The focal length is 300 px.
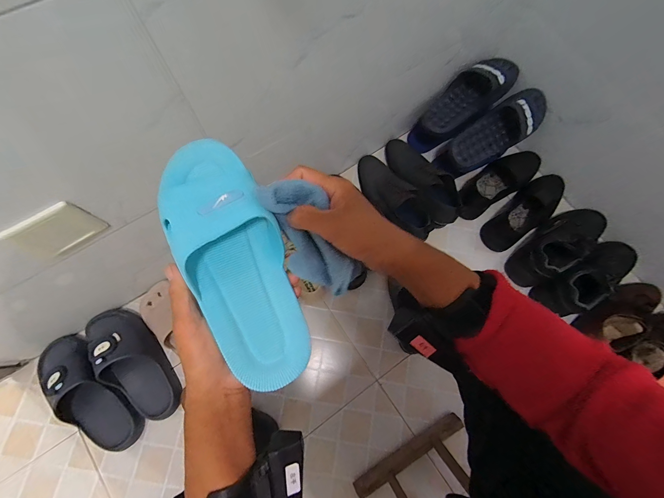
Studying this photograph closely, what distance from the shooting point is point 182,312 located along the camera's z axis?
0.249m

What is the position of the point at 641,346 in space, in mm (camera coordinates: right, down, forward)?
(735, 233, 709)

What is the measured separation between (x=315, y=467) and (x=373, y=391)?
8.23 inches

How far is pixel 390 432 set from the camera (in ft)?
2.324

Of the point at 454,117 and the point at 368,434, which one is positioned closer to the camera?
the point at 368,434

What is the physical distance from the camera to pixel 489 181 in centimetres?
86.7

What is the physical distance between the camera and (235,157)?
1.042 feet

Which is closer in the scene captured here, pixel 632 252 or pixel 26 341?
pixel 26 341

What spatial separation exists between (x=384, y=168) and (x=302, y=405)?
651mm

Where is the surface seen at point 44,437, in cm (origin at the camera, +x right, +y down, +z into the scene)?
(-63.8, 41.7, 66.0)

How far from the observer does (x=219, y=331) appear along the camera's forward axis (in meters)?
0.257

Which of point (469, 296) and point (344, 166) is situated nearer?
point (469, 296)

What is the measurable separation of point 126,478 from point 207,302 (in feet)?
2.338

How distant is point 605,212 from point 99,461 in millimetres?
1398

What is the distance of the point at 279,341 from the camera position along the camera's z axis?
27.2 cm

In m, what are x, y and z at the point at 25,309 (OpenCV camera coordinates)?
(-0.667, 0.132, 0.647)

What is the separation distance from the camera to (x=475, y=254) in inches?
33.01

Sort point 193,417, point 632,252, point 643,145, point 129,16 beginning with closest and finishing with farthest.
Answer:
point 193,417 → point 129,16 → point 643,145 → point 632,252

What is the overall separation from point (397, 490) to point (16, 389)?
88.3cm

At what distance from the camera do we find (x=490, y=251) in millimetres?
829

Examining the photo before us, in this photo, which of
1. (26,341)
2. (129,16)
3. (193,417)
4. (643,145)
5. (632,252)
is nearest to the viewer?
(193,417)

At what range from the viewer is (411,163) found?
0.851 meters

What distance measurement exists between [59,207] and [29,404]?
60.1cm
